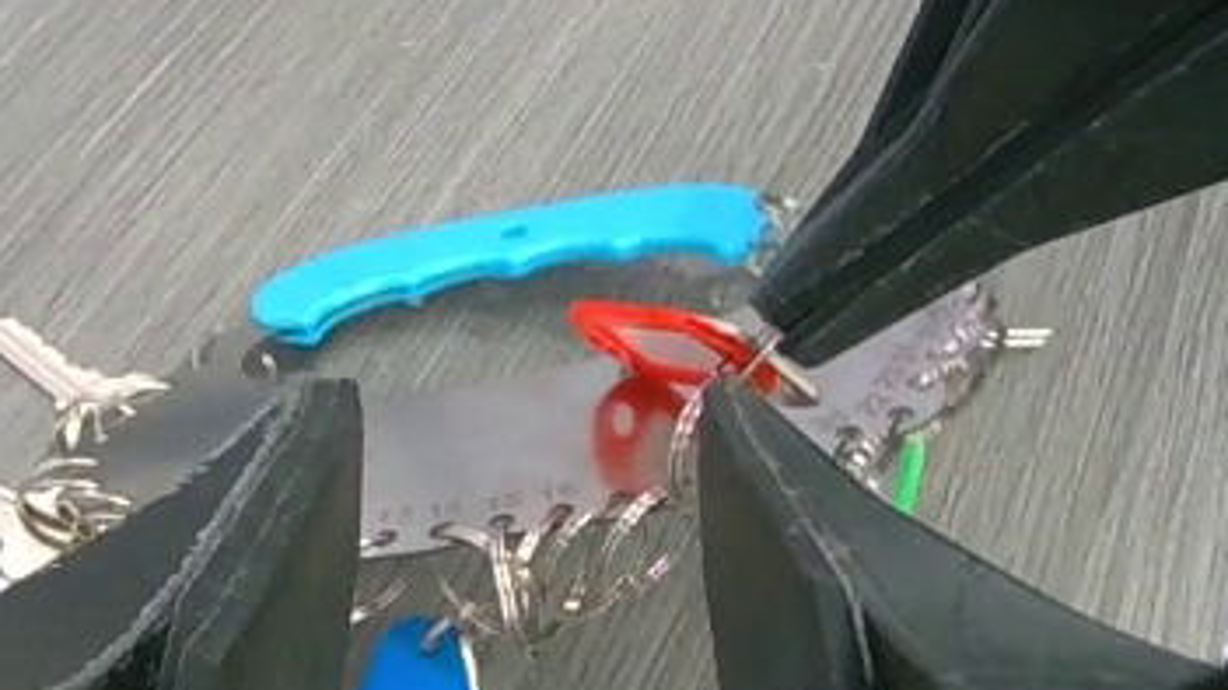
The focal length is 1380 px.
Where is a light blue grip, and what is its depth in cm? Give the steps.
Position in the image: (313, 299)
Opposite edges: (251, 307), (764, 211)
Size in the image = √((764 − 251)² + (307 − 211)²) = 522 px
Actual size ≈ 11.3 cm
Depth = focal length × actual size ÷ size in the image = 1380 × 11.3 ÷ 522 = 29.9 cm
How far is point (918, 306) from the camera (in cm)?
17.9
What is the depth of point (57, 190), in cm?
32.5
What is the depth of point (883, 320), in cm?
18.3
